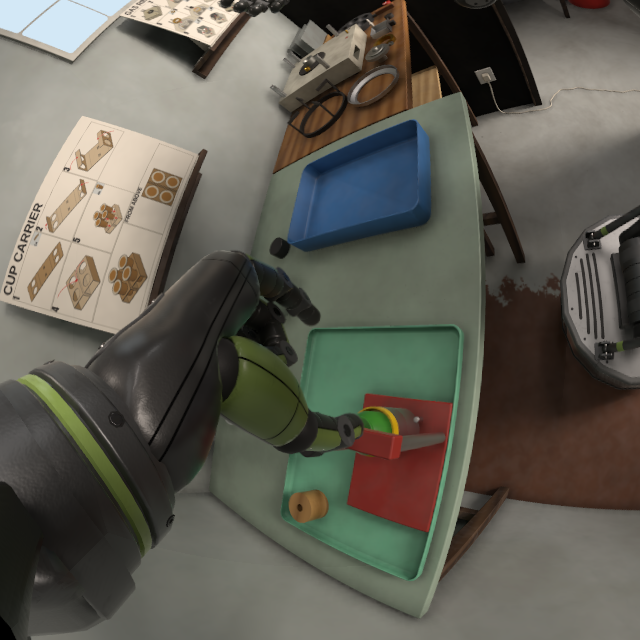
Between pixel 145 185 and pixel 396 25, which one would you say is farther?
pixel 396 25

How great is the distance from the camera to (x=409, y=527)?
35.2 cm

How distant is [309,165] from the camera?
2.194 ft

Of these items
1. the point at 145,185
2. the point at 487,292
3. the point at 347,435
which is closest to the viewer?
the point at 347,435

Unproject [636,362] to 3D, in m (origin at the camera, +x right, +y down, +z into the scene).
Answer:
(0.835, 0.112, 0.523)

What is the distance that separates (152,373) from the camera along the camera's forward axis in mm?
70

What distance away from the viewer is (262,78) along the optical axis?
85.4cm

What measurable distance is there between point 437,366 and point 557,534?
682mm

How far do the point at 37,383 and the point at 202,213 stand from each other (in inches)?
30.36

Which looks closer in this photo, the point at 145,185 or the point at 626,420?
the point at 145,185

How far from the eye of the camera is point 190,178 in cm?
58.7

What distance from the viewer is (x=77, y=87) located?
1.455 feet

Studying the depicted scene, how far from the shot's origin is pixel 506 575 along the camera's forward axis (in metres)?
0.382

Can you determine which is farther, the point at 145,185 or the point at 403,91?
the point at 403,91

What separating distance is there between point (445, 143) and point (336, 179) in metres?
0.260

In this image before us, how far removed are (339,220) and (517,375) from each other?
86.1 cm

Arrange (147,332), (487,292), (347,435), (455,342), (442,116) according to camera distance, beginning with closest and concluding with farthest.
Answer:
(147,332) → (347,435) → (455,342) → (442,116) → (487,292)

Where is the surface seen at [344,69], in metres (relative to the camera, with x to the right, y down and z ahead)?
(0.072, -0.739, 0.721)

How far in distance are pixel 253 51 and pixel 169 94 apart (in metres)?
0.434

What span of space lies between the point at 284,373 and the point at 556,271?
48.80 inches

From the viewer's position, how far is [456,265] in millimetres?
418

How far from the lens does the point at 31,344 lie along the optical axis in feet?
1.420

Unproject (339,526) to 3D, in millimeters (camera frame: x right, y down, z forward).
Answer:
(31, 328, 425)
